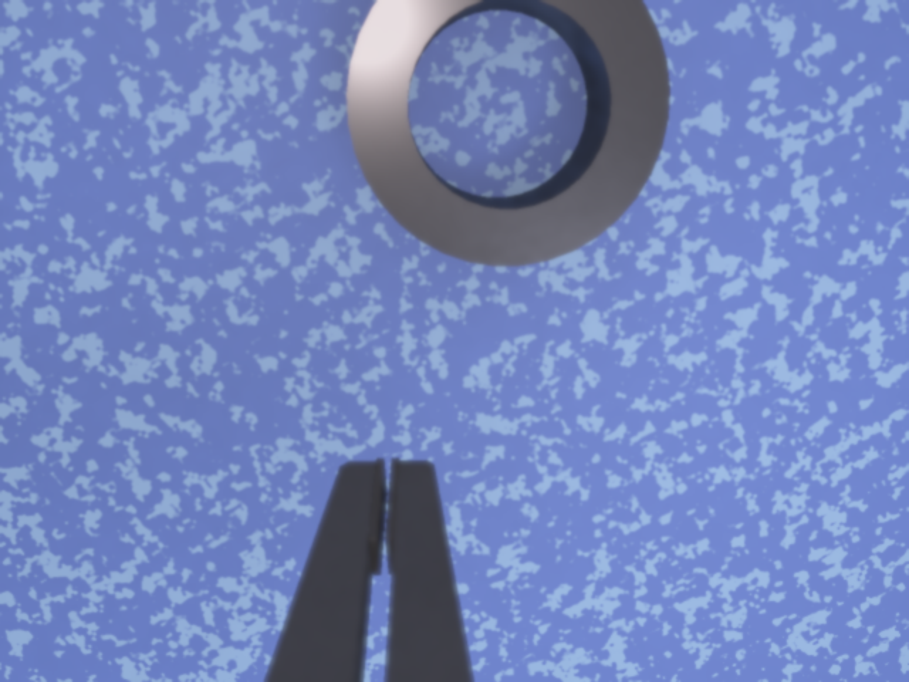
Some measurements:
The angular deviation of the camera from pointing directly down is 16°.
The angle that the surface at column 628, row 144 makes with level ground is 0°.
